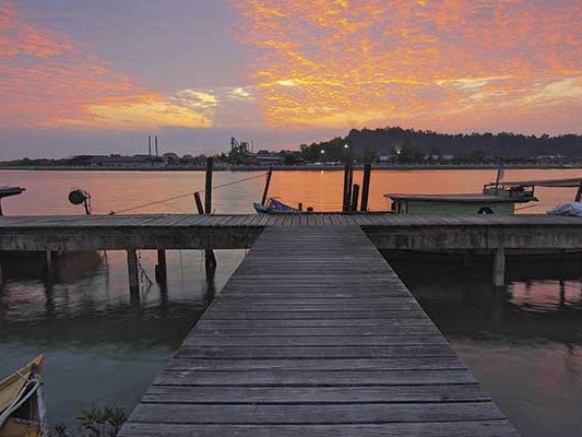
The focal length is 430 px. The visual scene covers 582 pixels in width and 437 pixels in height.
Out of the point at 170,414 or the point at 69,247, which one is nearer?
the point at 170,414

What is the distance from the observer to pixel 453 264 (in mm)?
16582

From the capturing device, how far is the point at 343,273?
23.2ft

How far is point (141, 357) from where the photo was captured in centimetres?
949

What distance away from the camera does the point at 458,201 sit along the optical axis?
16192mm

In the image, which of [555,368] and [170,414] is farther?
[555,368]

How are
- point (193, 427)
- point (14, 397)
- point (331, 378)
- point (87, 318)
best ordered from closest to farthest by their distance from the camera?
1. point (193, 427)
2. point (331, 378)
3. point (14, 397)
4. point (87, 318)

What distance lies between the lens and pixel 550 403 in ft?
24.6

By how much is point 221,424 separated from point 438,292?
12.3 metres

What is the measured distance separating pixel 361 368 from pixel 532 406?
5.54 m

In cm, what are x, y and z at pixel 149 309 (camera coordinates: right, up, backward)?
(-420, -271, -1279)

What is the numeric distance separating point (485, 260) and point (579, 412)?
1000 centimetres

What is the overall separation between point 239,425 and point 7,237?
12.6 meters

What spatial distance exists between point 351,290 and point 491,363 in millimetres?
5011

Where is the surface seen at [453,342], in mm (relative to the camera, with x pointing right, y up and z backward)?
(3875, -2955, -10136)

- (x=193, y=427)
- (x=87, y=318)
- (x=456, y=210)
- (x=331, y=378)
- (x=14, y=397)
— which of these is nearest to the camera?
(x=193, y=427)

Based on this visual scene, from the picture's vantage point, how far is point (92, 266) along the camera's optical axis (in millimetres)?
18054

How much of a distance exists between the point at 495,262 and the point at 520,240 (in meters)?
1.57

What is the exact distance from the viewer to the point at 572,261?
1669cm

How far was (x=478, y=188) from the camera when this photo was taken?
72.1 m

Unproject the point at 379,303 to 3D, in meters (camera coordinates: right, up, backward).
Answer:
(1.14, -1.09, -5.50)

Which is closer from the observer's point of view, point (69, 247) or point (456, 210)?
point (69, 247)

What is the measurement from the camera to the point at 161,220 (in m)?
13.1
